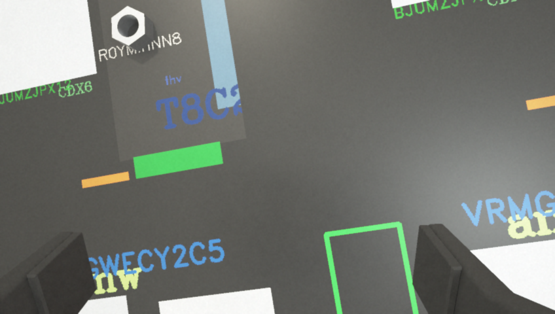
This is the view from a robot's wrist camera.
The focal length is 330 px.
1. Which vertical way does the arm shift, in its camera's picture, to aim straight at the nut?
up
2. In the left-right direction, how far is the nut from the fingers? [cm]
left: 8.1 cm
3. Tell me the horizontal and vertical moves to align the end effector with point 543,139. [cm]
right: 13.7 cm and up: 1.3 cm
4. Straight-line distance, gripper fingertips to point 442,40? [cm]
approx. 14.9 cm
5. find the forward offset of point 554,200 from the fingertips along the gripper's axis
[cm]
approx. 6.7 cm
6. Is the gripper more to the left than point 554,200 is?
yes
